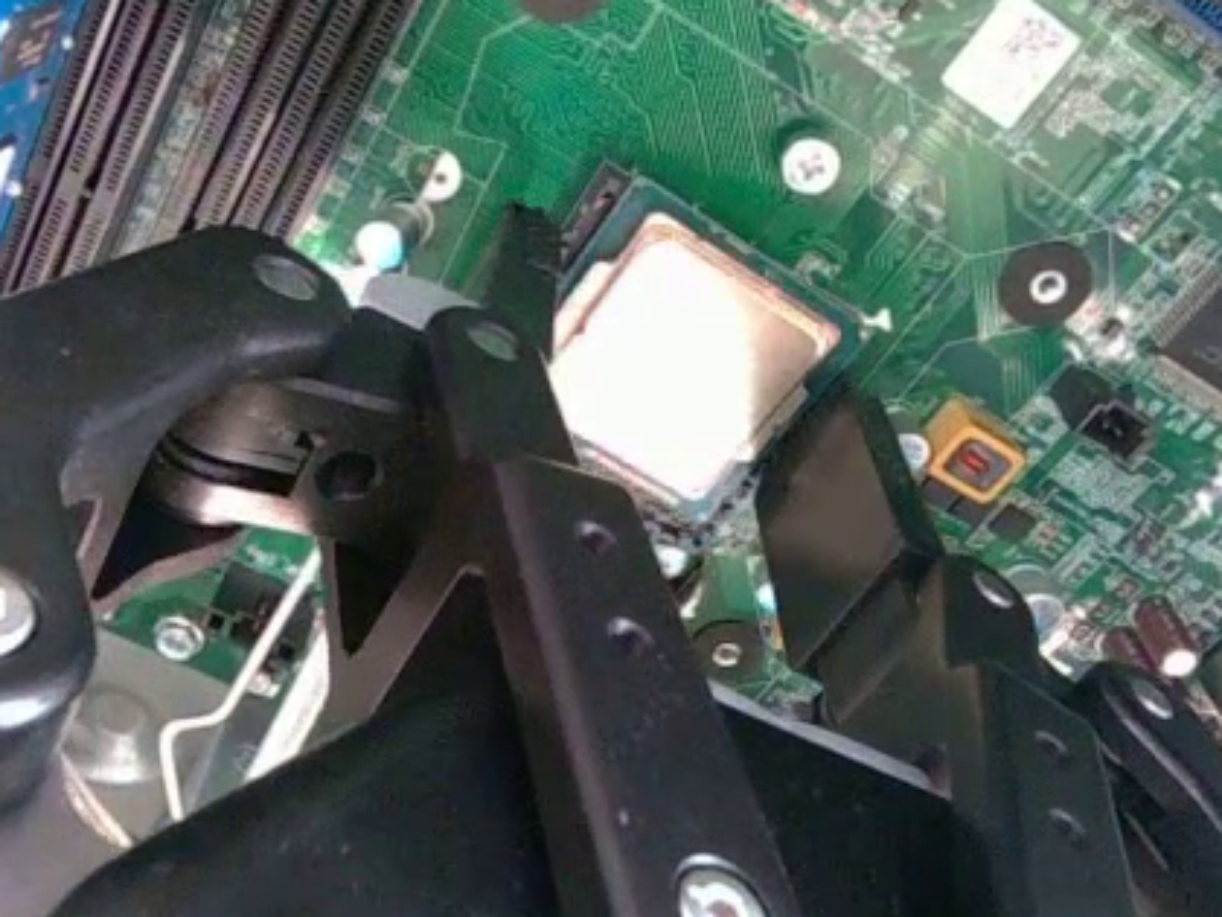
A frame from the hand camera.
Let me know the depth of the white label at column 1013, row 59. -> 13.7 cm.
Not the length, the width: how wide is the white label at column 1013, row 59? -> 1.1 cm.
